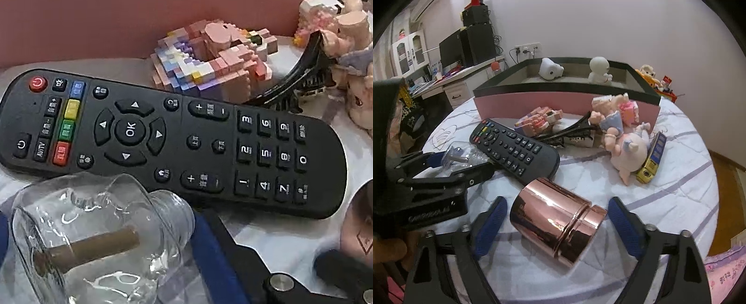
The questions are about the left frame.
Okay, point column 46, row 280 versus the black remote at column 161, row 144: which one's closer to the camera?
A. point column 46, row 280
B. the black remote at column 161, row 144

A. point column 46, row 280

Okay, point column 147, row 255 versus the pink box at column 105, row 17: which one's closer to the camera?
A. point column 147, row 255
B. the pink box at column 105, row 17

A. point column 147, row 255

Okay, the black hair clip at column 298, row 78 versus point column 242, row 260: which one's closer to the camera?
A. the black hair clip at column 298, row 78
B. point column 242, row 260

B. point column 242, row 260

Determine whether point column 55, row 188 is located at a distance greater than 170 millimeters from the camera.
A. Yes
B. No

B. No

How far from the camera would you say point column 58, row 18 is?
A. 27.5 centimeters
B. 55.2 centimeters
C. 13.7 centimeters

C. 13.7 centimeters

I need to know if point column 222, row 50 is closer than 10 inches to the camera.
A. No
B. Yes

B. Yes

